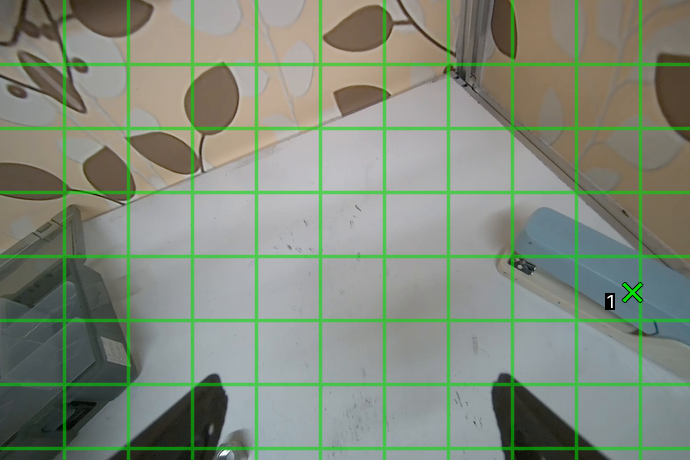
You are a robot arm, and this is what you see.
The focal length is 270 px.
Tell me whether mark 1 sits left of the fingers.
no
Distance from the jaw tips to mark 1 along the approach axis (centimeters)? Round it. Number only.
9
